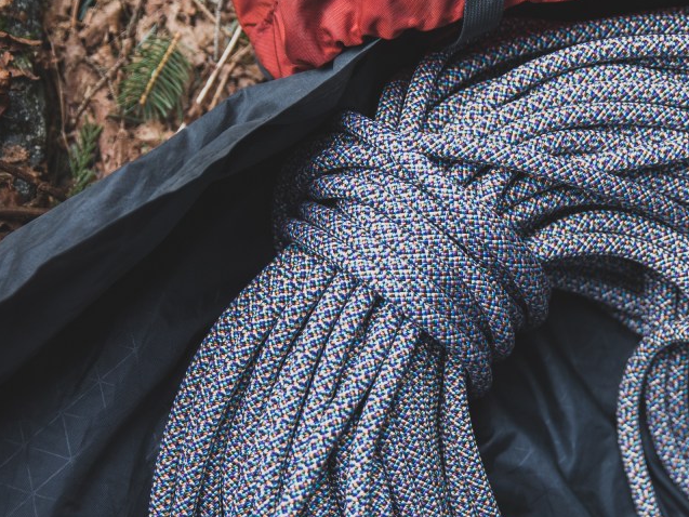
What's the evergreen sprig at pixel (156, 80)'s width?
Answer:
2.2 centimeters
